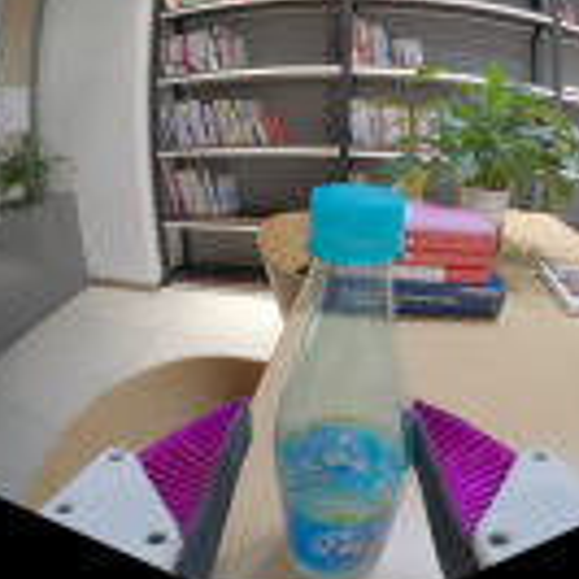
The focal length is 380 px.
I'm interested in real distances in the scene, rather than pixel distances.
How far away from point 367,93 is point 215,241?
134.0cm

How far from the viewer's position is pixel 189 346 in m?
1.747

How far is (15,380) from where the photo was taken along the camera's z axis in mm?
1389

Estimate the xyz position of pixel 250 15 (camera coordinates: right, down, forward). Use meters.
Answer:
(-0.262, -1.538, 1.741)

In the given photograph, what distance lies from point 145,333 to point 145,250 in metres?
0.573

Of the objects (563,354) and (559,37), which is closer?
(563,354)

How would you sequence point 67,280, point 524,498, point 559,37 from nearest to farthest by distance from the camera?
point 524,498 < point 559,37 < point 67,280

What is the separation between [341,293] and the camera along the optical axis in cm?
12.3

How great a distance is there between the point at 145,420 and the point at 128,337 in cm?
153.8

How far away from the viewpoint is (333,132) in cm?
197.1

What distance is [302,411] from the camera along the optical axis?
13.8cm

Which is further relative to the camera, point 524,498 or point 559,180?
point 559,180

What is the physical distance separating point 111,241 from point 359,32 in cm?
187.4

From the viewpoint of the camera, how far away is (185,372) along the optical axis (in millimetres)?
456

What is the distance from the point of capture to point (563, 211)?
6.079 feet

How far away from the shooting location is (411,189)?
2.620 feet

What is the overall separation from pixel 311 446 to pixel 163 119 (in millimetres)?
2251

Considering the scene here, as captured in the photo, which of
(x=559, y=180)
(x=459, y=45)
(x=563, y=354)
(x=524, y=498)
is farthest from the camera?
(x=459, y=45)

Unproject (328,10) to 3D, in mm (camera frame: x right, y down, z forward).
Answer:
(180, -1504, 1653)

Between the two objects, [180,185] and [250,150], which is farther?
[180,185]

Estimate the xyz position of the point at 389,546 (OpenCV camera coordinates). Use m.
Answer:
(0.062, 0.178, 0.209)

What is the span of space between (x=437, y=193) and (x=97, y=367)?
6.342 ft

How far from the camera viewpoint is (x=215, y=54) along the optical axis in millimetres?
1746
